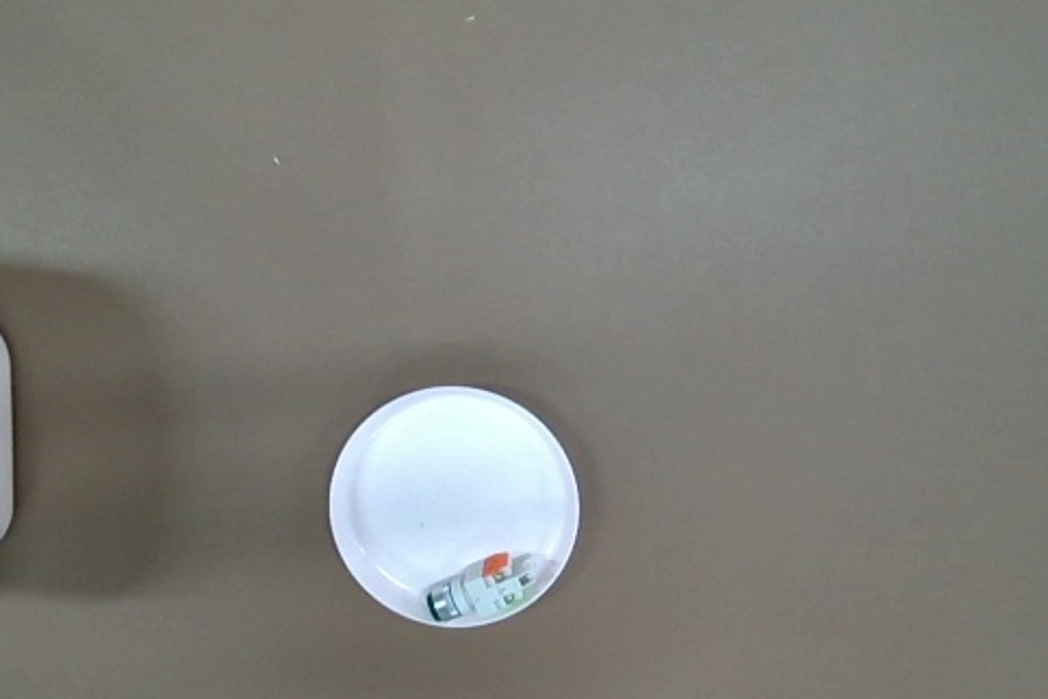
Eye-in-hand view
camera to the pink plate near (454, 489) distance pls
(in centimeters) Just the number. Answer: 63.0
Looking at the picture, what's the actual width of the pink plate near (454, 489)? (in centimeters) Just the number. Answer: 18.6
